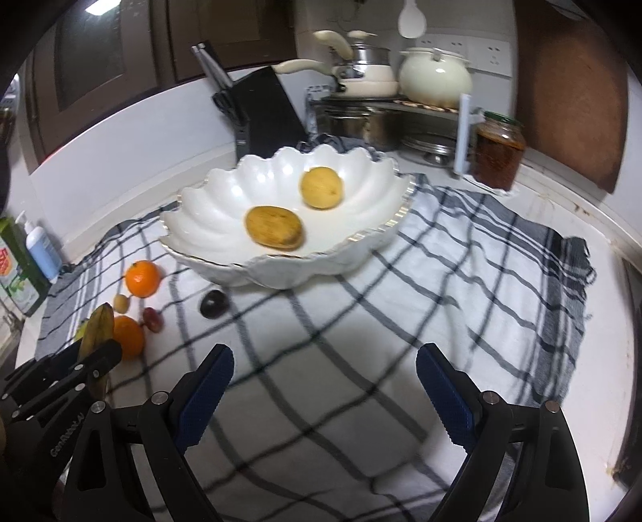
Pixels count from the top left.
<question>The bowl at (201, 235): more than 10 cm from the lens or not? Answer yes or no.</question>
<answer>yes</answer>
<question>Is point (382, 386) or is point (135, 225) the farther one from the camera? Tell me briefly.</question>
<answer>Point (135, 225), I'd say.</answer>
<question>distance from camera to point (491, 176), in centimetres? Tell me briefly.</question>
<answer>Its depth is about 35.9 cm.</answer>
<question>Less than 20 cm between the lens and point (466, 139)? Answer yes or no.</question>
<answer>no</answer>
<question>Please tell me whether point (348, 207) or point (297, 246) is farther from the camera. Tell me briefly.</question>
<answer>I think point (348, 207).</answer>
<question>Please report the distance between the lens and point (198, 345). I need it in centimetres. Tell me briefly.</question>
<answer>Its depth is about 19.4 cm.</answer>
<question>how far is it point (348, 207) to point (466, 139)
I need it in centimetres. Tell me briefly.</question>
<answer>They're about 26.6 cm apart.</answer>
